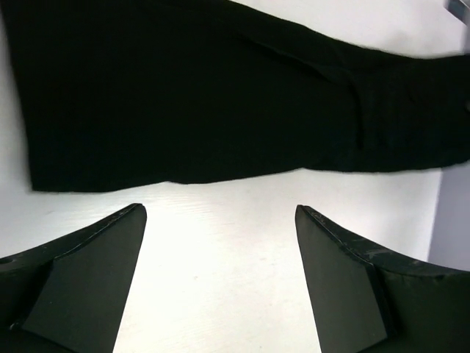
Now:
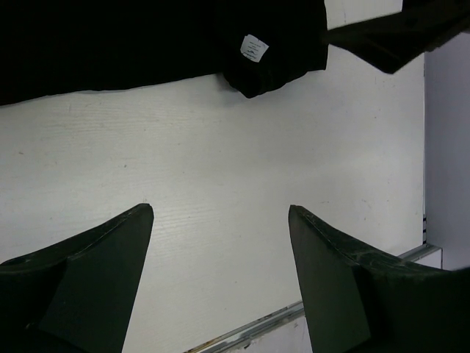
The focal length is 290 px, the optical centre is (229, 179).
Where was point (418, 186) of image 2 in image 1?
[425, 251]
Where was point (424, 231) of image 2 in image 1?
hidden
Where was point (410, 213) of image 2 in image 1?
hidden
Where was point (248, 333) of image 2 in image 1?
out of view
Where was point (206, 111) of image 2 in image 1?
[262, 192]
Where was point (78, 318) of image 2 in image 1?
on the gripper
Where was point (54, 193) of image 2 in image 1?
hidden
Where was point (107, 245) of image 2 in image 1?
on the gripper
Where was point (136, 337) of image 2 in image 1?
out of view
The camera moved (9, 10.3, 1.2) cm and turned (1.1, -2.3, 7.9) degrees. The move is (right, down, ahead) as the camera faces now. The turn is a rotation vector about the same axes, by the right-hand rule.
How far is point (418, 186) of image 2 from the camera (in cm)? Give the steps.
Match in image 1: (425, 251)
Lens distortion: small
Corrected for the turn = (425, 251) rotated by (-1.1, 2.3, -7.9) degrees = (452, 230)
Shift in y = 230 - 186 = 44 px
Pixels from centre = 230 - 179 = 51 px
Depth = (focal length · move down - pixels from centre · move ahead) / shift = (290 · 10.3 - 51 · 1.2) / 44 = (2987 - 61.2) / 44 = 2925.8 / 44 = 66.5 cm
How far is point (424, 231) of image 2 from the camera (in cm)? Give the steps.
Match in image 1: hidden, so can't triangulate
Estimated depth ≈ 71.0 cm
